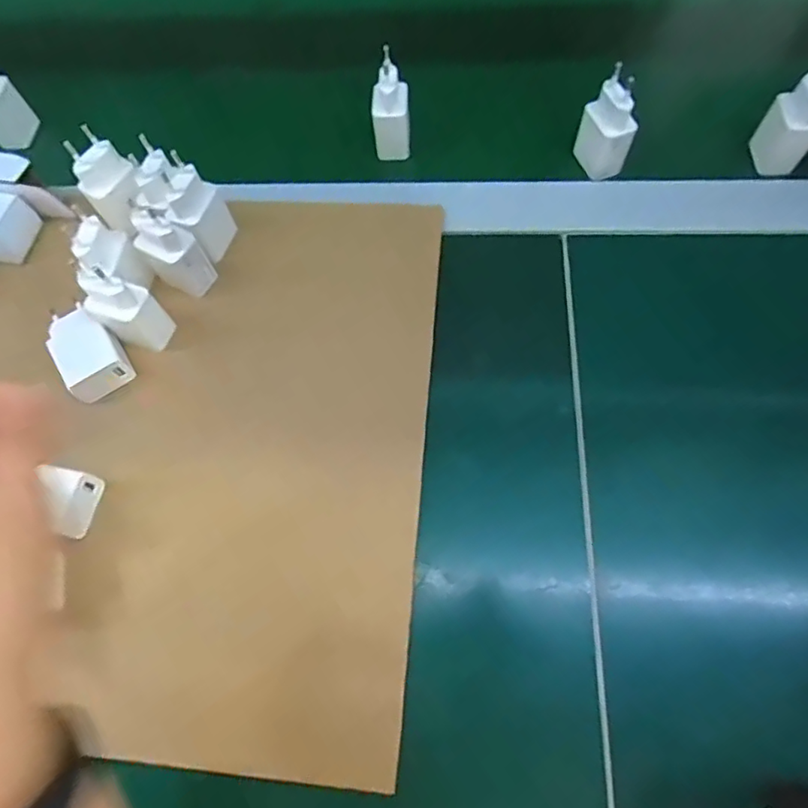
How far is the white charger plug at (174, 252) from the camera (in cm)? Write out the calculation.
Opposite edges: (136, 207), (203, 296)
True size ≈ 7.9 cm
Size in the image = √((203 − 136)² + (296 − 207)²) = 111 px
Focal length ≈ 540 px
Depth = focal length × true size / size in the image = 540 × 7.9 / 111 = 38.4 cm
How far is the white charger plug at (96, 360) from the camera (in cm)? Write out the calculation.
Opposite edges: (55, 315), (99, 401)
True size ≈ 6.8 cm
Size in the image = √((99 − 55)² + (401 − 315)²) = 97 px
Depth = focal length × true size / size in the image = 540 × 6.8 / 97 = 37.9 cm
